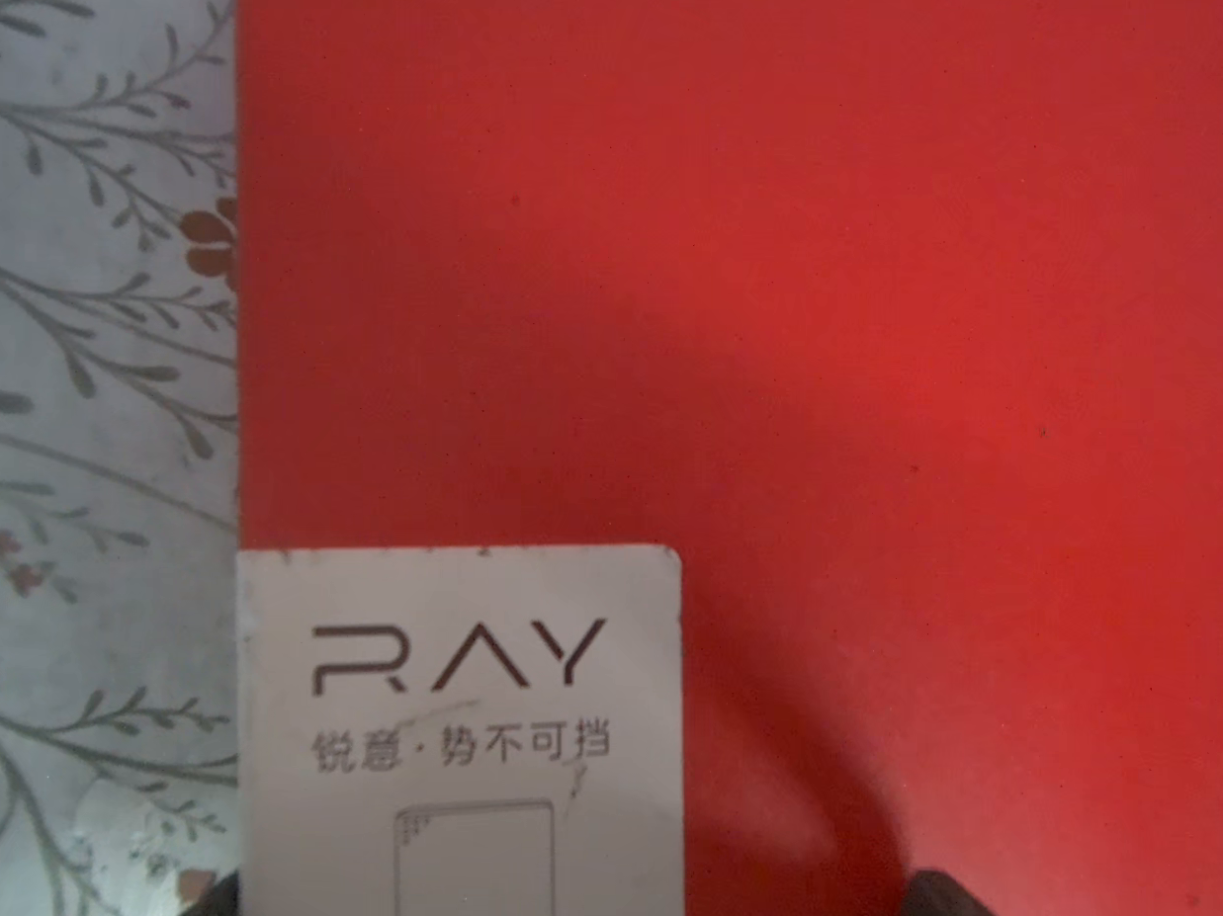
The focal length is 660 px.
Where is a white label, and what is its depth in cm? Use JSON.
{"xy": [460, 689], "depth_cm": 8.9}
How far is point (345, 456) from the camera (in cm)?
9.1
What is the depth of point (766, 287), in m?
0.10
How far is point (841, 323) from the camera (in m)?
0.10
